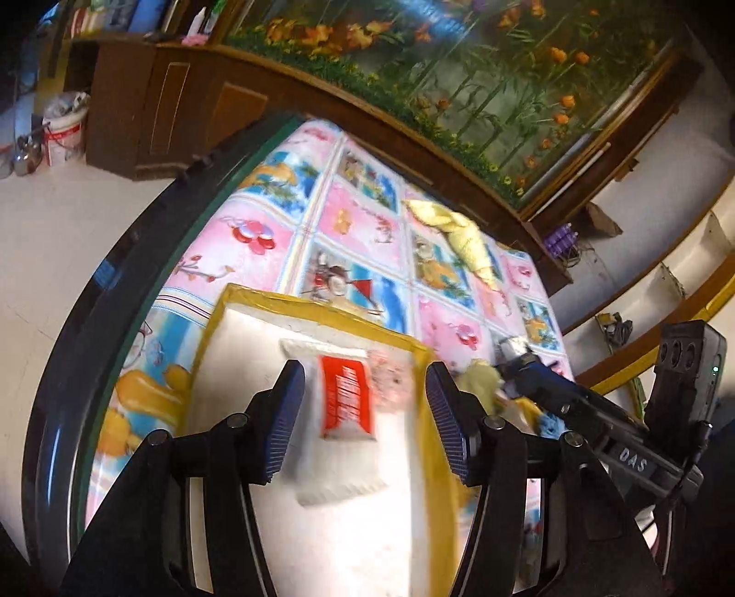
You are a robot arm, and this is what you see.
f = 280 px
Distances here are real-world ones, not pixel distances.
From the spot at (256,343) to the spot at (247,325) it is 1.6 cm.
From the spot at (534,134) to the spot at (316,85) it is 109.0 cm.
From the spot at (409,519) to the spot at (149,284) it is 28.7 cm.
